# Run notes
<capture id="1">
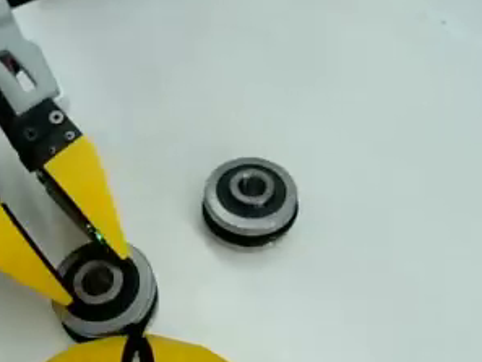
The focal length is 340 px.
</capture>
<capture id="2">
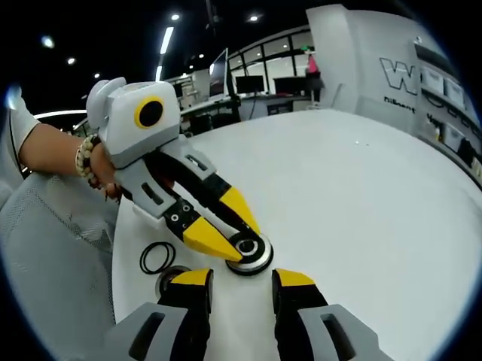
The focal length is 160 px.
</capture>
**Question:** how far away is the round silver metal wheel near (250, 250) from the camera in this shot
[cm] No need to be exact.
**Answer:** 12cm

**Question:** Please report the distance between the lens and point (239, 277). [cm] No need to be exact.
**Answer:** 12cm

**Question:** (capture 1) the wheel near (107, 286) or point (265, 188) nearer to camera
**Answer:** the wheel near (107, 286)

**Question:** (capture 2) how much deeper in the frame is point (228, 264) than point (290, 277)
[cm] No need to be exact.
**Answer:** 4cm

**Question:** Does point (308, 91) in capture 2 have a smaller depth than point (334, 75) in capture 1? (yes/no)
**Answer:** no

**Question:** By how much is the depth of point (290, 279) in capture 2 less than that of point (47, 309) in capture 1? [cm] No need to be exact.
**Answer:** 4cm

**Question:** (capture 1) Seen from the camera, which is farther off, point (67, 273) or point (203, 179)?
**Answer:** point (203, 179)

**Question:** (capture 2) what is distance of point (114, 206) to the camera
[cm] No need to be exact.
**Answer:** 25cm

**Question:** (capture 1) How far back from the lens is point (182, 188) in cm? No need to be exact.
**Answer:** 17cm

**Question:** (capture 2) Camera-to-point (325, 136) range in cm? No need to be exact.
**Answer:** 40cm

